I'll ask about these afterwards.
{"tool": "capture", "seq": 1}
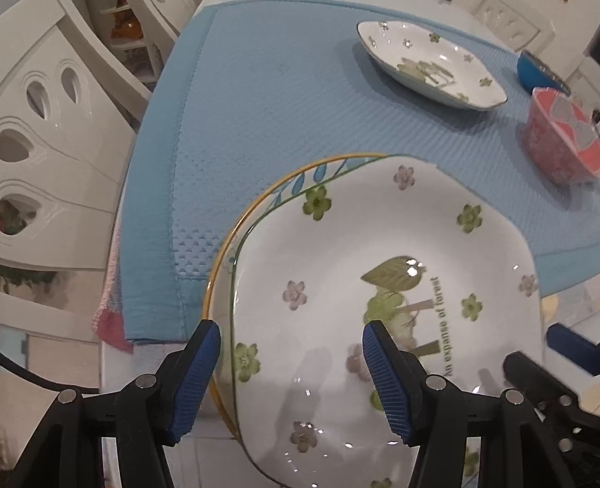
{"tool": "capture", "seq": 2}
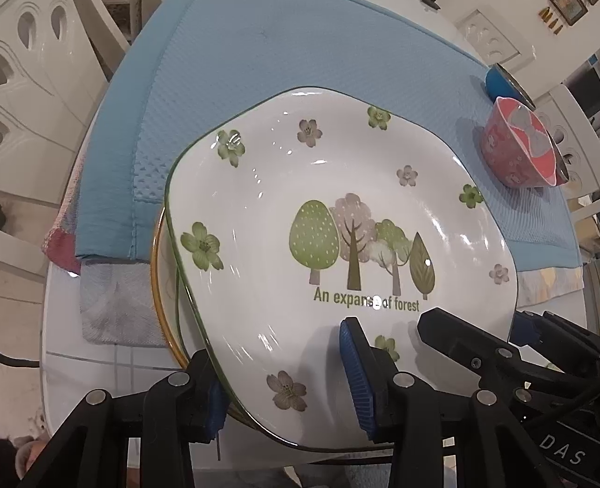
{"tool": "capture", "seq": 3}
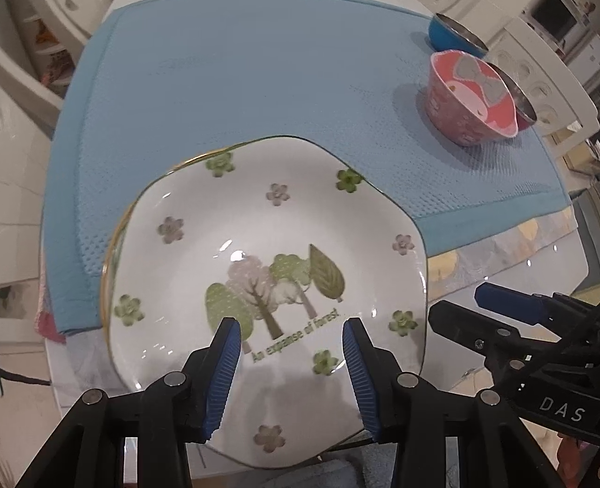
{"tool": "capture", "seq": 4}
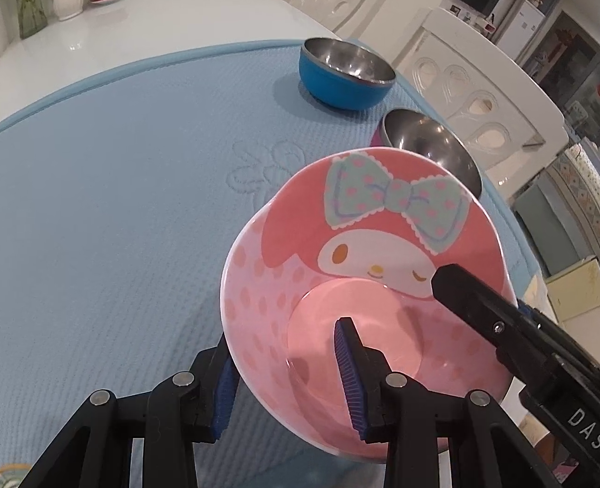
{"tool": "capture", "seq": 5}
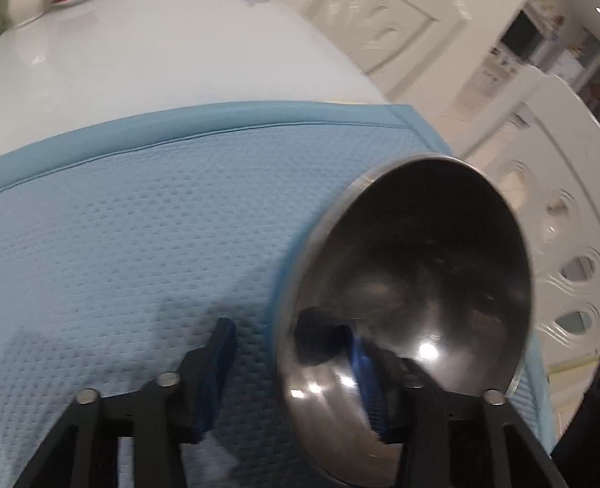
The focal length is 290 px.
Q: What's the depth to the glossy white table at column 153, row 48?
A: Roughly 8.8 in from the viewpoint.
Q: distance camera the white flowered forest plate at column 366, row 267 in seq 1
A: Maybe 5.5 in.
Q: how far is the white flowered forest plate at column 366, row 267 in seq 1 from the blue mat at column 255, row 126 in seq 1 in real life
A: 5.2 in
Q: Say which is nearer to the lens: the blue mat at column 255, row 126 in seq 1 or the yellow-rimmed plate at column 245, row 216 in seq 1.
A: The yellow-rimmed plate is closer to the camera.
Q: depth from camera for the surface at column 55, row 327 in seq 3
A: 5.4 in.
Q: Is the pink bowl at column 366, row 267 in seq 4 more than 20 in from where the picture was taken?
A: no
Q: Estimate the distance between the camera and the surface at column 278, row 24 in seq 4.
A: About 17.0 in.
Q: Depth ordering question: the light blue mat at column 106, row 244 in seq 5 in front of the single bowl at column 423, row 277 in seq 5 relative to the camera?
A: yes
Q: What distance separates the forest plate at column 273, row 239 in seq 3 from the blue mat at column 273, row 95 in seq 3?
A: They're about 6.0 in apart.
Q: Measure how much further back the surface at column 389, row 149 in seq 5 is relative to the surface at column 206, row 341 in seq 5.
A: by 3.7 in
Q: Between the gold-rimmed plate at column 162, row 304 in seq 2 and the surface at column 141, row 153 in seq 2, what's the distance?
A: Roughly 3.8 in.
